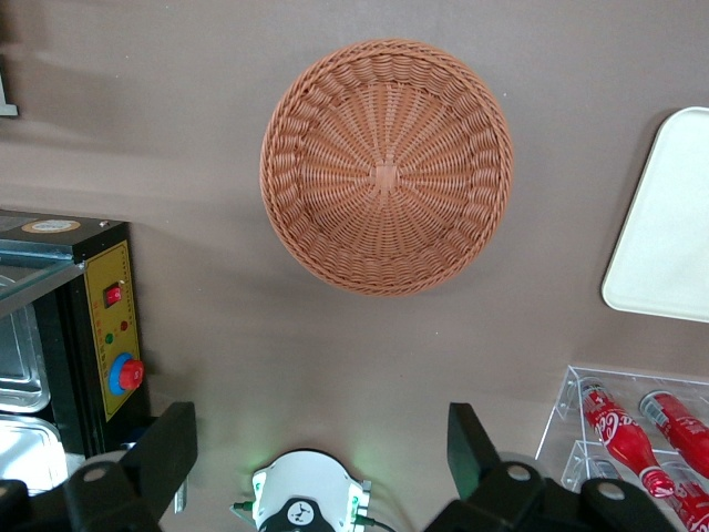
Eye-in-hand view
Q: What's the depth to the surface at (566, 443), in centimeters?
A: Roughly 66.6 cm
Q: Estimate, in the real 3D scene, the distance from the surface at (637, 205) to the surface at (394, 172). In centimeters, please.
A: Roughly 31.6 cm
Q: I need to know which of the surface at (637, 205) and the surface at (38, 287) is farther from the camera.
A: The surface at (637, 205)
